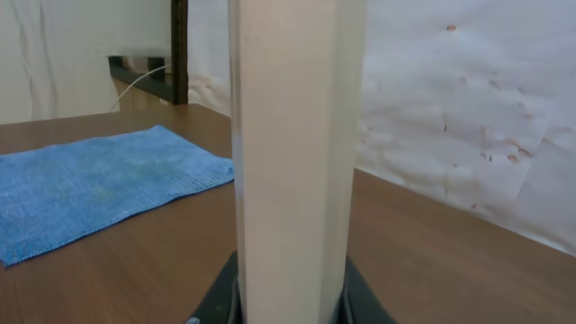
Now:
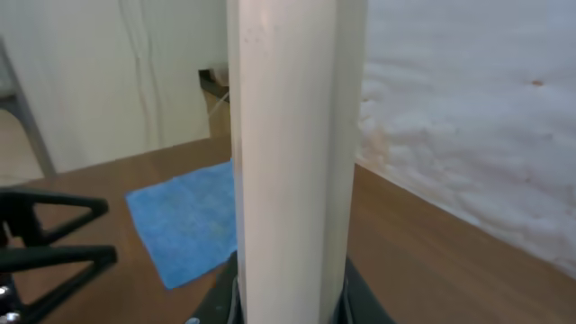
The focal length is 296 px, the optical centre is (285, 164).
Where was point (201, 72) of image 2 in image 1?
[111, 58]
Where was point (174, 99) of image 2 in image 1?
[76, 86]
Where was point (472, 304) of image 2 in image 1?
[402, 251]
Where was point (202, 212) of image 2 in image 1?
[84, 178]
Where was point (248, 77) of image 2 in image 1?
moved
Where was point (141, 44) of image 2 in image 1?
[31, 14]
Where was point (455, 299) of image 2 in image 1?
[385, 248]
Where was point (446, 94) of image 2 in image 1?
[369, 49]
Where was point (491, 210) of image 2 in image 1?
[414, 166]
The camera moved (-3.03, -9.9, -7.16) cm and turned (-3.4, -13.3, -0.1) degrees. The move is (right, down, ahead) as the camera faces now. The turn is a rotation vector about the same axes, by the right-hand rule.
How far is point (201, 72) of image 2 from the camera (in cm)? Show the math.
Same point in image 1: (111, 58)
Lens distortion: small
Corrected for the turn = (111, 58) rotated by (3.4, 13.3, 0.1) degrees = (191, 49)
Parallax in y = 49 − 72 = -23 px
Pixels from centre = 49 − 164 = -115 px
Depth = (focal length × move down − pixels from centre × move ahead) ÷ parallax = (296 × (-9.9) − (-115) × (-7.16)) ÷ (-23) = (-2930.4 − 823.4) ÷ (-23) = -3753.8 ÷ (-23) = 163.2 cm
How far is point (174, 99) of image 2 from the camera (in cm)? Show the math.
Same point in image 1: (76, 86)
Lens distortion: small
Corrected for the turn = (76, 86) rotated by (3.4, 13.3, 0.1) degrees = (164, 77)
Parallax in y = 77 − 99 = -22 px
Pixels from centre = 77 − 164 = -87 px
Depth = (focal length × move down − pixels from centre × move ahead) ÷ parallax = (296 × (-9.9) − (-87) × (-7.16)) ÷ (-22) = (-2930.4 − 622.92) ÷ (-22) = -3553.32 ÷ (-22) = 161.5 cm
